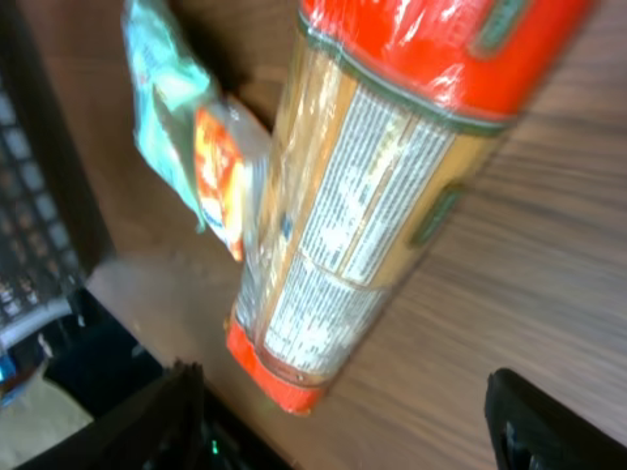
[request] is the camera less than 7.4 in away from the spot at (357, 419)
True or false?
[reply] false
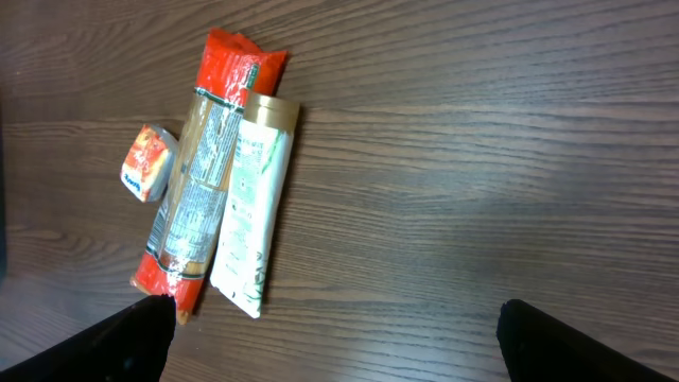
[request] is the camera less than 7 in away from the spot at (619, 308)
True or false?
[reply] false
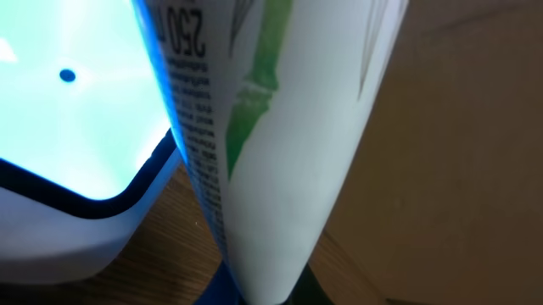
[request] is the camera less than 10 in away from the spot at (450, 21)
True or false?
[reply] true
